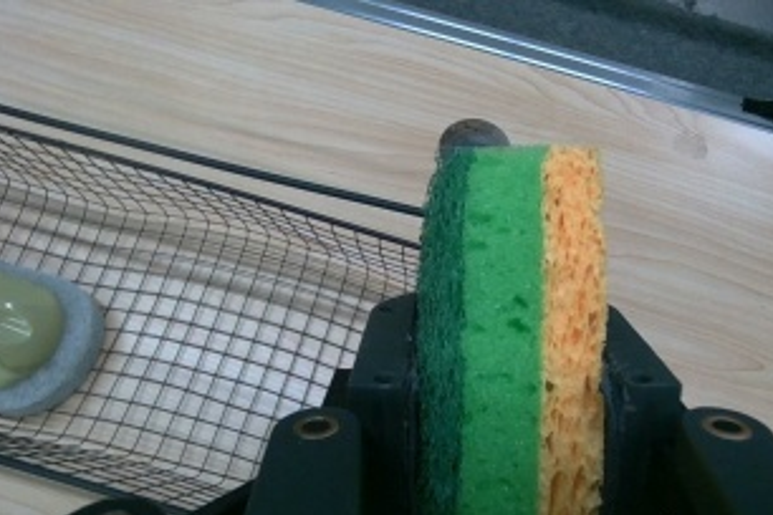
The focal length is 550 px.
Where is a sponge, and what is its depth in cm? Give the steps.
Pixel: (514, 241)
Edges: (420, 373), (596, 379)
Size in the image = √((596 - 420)² + (379 - 373)²) = 176 px
True size ≈ 2.5 cm
Depth = focal length × true size / size in the image = 550 × 2.5 / 176 = 7.8 cm
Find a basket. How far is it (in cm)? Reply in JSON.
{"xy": [238, 284], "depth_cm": 33.2}
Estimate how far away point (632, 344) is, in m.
0.087
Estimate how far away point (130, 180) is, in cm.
35.2
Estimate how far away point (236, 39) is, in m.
0.397
